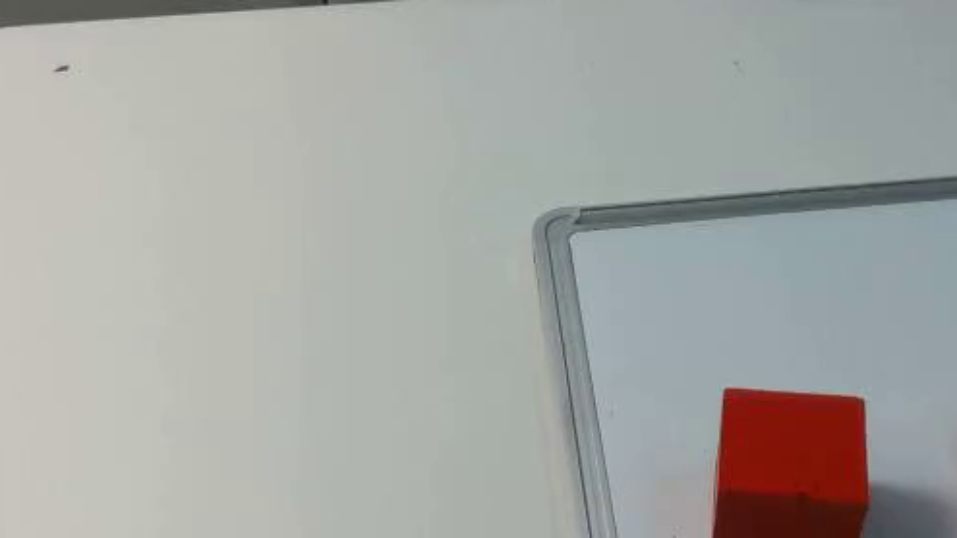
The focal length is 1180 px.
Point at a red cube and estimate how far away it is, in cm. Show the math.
Location: (793, 473)
Opposite edges: (718, 477), (866, 490)
Apparent span = sqrt((866 - 718)**2 + (490 - 477)**2) = 149 px
Real span ~ 4.9 cm
Distance from the camera = focal length * real span / apparent span = 1180 * 4.9 / 149 = 38.8 cm
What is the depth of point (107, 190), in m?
0.635
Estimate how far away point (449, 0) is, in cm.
74.7
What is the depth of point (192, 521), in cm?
48.4
